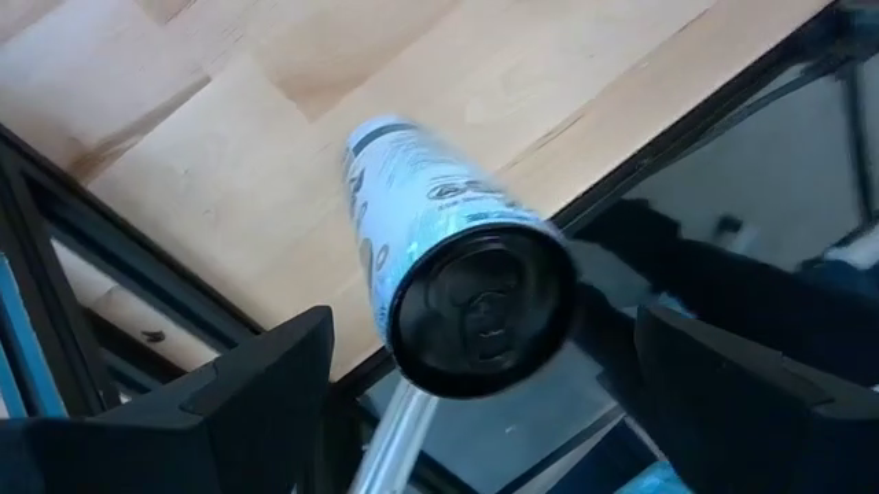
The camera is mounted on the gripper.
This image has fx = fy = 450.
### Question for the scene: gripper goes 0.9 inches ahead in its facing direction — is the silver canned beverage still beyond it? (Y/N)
N.

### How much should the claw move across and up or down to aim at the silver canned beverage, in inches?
Left 0.1 inches / up 0.5 inches.

